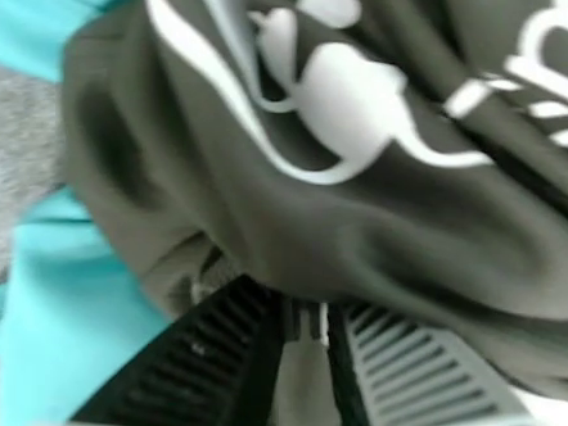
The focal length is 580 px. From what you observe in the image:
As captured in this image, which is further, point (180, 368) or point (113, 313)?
point (113, 313)

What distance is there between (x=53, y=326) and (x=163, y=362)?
7.0 cm

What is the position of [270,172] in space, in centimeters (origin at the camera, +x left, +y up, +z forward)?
(0.2, 0.7, 10.5)

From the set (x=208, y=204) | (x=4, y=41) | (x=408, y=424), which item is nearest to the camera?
(x=408, y=424)

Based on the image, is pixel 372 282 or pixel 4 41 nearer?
pixel 372 282

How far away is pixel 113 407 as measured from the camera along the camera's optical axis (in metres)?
0.09

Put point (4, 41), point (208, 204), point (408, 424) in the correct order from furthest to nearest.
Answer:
1. point (4, 41)
2. point (208, 204)
3. point (408, 424)

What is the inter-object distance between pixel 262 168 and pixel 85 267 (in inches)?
3.02

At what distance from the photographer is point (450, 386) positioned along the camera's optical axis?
0.286ft

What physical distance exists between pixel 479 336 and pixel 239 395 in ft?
0.14

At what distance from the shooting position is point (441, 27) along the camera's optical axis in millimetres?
99

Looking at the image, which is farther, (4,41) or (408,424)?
(4,41)

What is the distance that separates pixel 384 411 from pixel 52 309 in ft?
0.33

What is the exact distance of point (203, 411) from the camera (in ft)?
0.29

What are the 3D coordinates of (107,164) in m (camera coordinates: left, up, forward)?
(0.041, 0.011, 0.137)

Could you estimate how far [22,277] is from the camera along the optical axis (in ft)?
0.52

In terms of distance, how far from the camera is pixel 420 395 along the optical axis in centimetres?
8.6

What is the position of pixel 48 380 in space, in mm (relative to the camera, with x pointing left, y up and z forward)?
(58, -41, 153)

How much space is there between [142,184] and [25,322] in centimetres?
5.0

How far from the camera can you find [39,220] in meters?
0.16

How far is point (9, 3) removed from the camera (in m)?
0.16

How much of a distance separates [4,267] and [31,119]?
1.86 inches

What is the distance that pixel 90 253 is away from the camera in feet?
0.53
